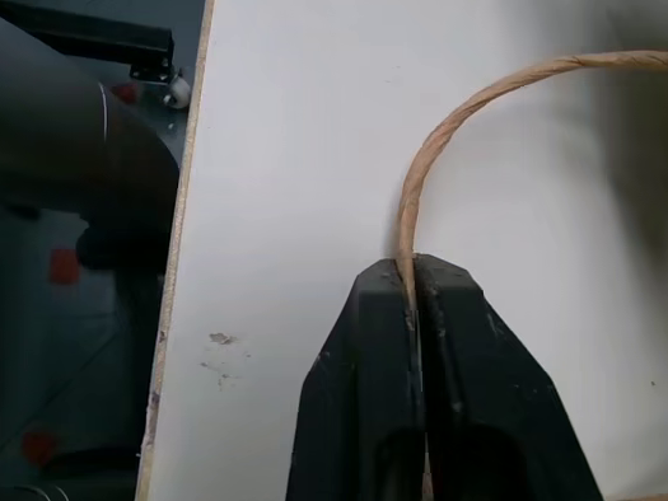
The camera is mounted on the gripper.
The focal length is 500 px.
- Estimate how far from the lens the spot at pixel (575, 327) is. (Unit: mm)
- 108mm
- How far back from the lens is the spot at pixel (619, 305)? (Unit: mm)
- 112mm
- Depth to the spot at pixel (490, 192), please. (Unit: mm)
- 113mm
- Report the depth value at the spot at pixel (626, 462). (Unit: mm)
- 100mm
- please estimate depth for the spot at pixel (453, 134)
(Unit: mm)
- 116mm
